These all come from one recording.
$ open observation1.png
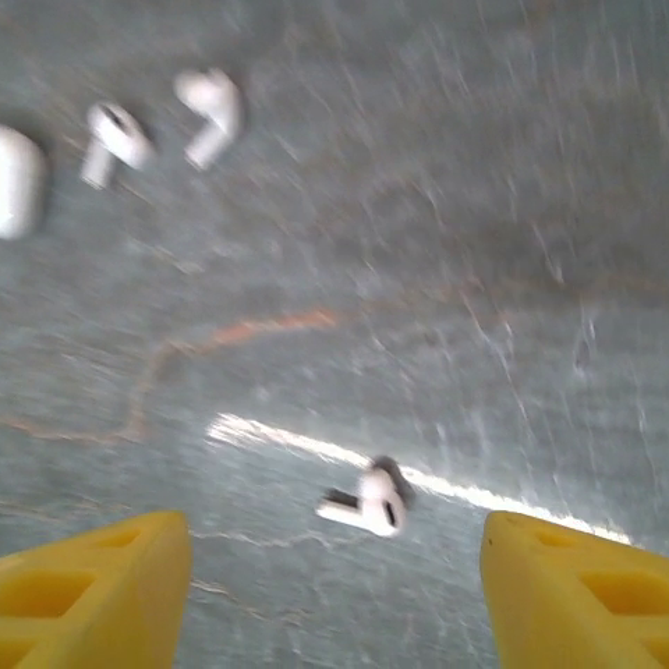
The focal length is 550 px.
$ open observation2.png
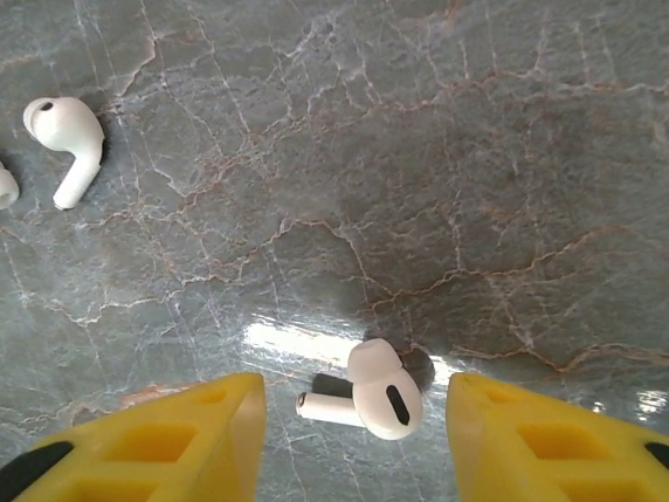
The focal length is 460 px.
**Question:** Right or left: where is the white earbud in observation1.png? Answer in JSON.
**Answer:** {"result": "left"}

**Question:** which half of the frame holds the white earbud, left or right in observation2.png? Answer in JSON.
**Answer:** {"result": "left"}

